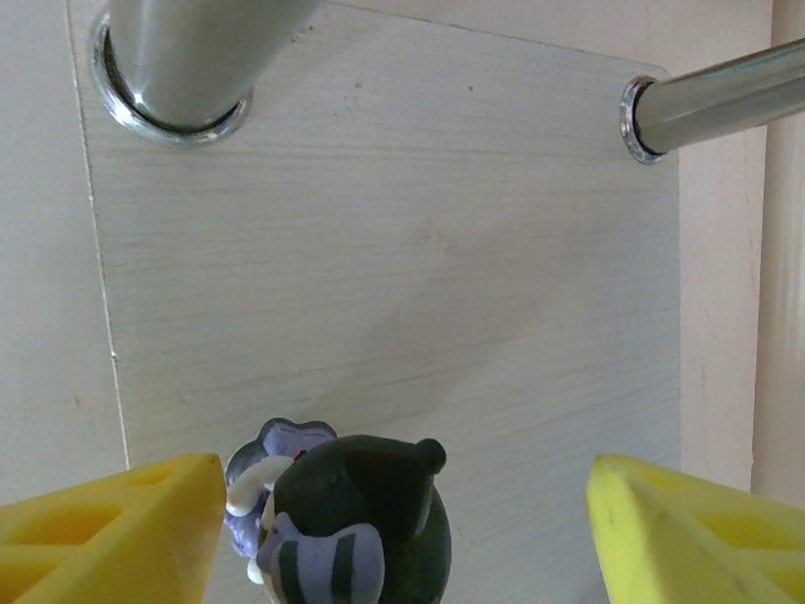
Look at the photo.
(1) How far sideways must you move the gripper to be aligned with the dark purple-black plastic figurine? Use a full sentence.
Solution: Seen from the wrist camera, the dark purple-black plastic figurine is offset from the fingertips by 11 millimeters to the left.
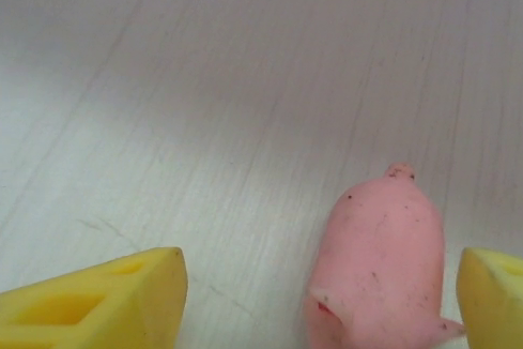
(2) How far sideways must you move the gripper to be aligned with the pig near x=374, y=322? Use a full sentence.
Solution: Seen from the wrist camera, the pig near x=374, y=322 is offset from the fingertips by 10 millimeters to the right.
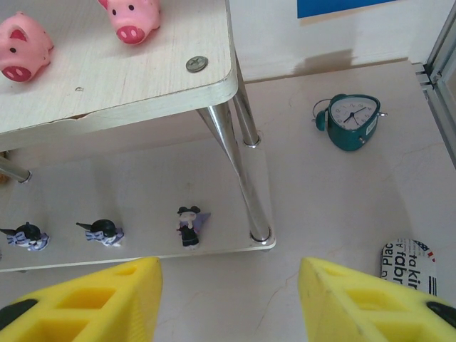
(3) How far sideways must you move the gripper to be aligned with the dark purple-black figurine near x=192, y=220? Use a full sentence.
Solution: Seen from the wrist camera, the dark purple-black figurine near x=192, y=220 is offset from the fingertips by 51 millimeters to the left.
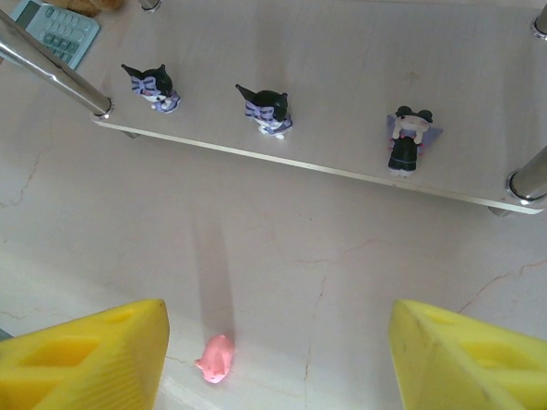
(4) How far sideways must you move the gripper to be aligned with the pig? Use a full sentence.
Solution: Seen from the wrist camera, the pig is offset from the fingertips by 62 millimeters to the left.
